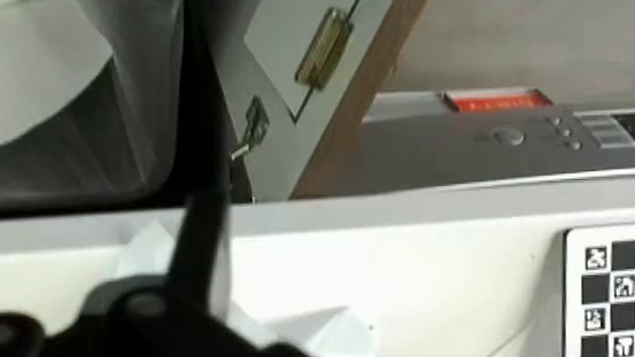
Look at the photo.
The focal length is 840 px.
Prompt: pixel <66, 164> vs pixel <442, 185>, which is further away
Response: Pixel <66, 164>, I'd say.

Prompt: How far is pixel <356, 157> from me, looking through this camera?
Response: 57.0 centimeters from the camera.

Prompt: Is pixel <620, 21> nearer the camera than pixel <2, 195> is?
Response: no

Prompt: Is the distance from the camera to pixel <77, 296> smaller than the distance from the camera to pixel <501, 324>?
Response: yes

Prompt: How far would I have to move to get from pixel <77, 296> to pixel <2, 195> in a straight line?
Response: Best guess: 32.4 centimeters.

Prompt: Can you estimate how far pixel <620, 21> is from pixel <442, 185>?
Response: Estimated: 62.1 centimeters.

